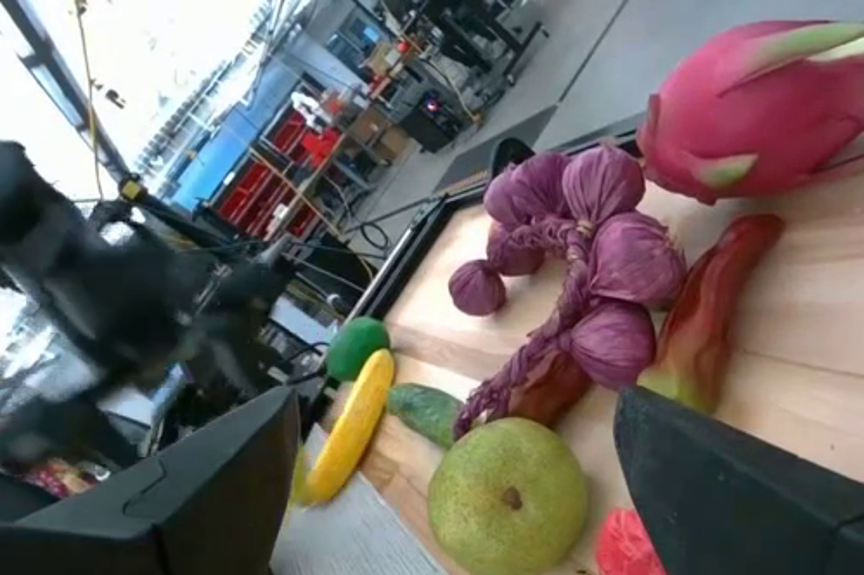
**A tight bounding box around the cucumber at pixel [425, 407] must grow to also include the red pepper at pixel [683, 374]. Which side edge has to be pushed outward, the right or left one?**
Right

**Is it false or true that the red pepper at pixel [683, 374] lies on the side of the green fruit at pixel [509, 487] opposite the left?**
True

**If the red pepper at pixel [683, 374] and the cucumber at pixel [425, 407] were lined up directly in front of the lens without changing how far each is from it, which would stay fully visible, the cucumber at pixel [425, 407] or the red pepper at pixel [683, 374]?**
The red pepper

